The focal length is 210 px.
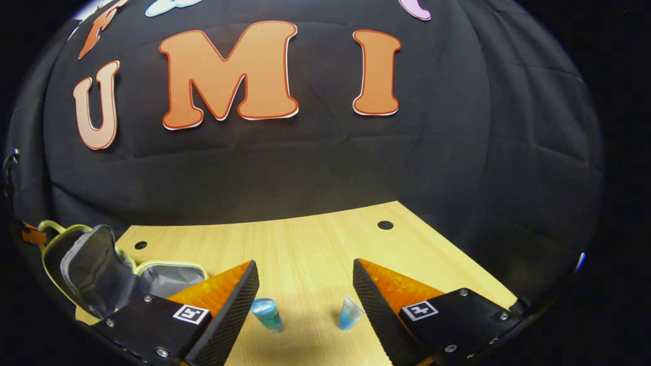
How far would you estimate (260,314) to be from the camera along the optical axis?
0.737ft

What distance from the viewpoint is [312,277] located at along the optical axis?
44.3 cm

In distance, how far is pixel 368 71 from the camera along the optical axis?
1.622 feet

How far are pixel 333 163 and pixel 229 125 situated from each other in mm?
324

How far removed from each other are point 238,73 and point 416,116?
1.874ft

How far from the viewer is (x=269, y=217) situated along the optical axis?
65.5cm

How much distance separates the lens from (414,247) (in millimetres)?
530

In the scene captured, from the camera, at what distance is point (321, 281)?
0.432 metres

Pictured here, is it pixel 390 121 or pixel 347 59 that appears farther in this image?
pixel 390 121

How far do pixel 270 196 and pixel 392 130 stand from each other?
456 millimetres

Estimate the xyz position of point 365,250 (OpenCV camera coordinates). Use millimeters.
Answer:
(115, 213, 535)

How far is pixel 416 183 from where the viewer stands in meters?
0.770

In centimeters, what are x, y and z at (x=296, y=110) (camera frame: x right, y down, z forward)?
(-7.1, -21.4, 49.6)

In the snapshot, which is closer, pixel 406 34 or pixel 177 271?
pixel 177 271

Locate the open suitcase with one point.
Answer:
[101, 270]

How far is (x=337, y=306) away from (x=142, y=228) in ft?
2.449

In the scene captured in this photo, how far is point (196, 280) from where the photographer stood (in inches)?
13.79

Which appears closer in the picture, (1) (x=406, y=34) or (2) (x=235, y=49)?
(2) (x=235, y=49)
